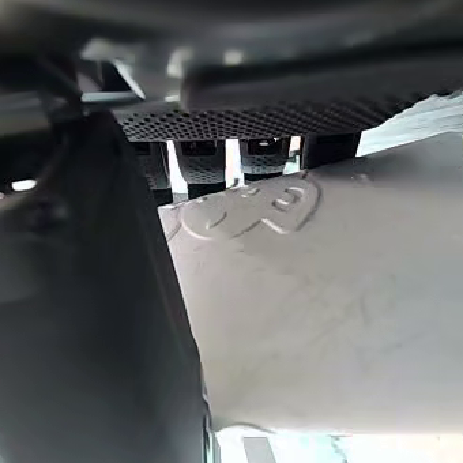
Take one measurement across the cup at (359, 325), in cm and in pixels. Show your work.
Physical size ≈ 6.4 cm
Opposite edges: (320, 169), (387, 433)
Size in the image = √((387 − 320)² + (433 − 169)²) = 272 px
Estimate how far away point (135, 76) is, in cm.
5.5
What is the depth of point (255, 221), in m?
0.100
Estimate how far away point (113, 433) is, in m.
0.060
